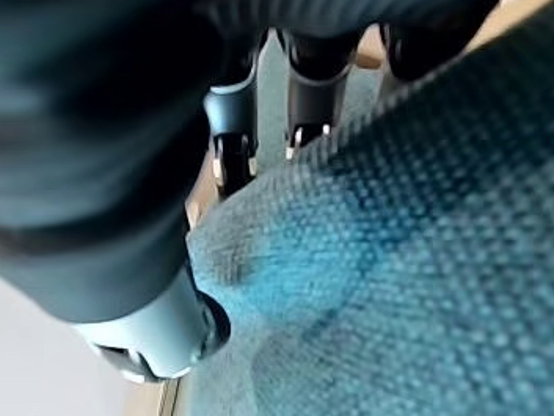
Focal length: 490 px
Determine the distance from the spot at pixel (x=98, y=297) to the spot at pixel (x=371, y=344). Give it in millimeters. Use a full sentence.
A string stretched from the spot at pixel (x=98, y=297) to the spot at pixel (x=371, y=344) would measure 53 millimeters.
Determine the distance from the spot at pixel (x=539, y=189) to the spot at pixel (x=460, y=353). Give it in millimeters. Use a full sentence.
A string stretched from the spot at pixel (x=539, y=189) to the spot at pixel (x=460, y=353) would measure 28 millimeters.
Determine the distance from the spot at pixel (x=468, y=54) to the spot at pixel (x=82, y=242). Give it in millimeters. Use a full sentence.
A string stretched from the spot at pixel (x=468, y=54) to the spot at pixel (x=82, y=242) would measure 71 millimeters.
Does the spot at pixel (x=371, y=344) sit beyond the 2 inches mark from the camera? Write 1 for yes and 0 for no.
1
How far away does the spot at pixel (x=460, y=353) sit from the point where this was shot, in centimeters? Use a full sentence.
The depth of the spot at pixel (x=460, y=353) is 8.3 centimeters.
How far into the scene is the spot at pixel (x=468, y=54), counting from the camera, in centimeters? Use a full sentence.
Along the camera's viewing axis, the spot at pixel (x=468, y=54) is 9.4 centimeters out.
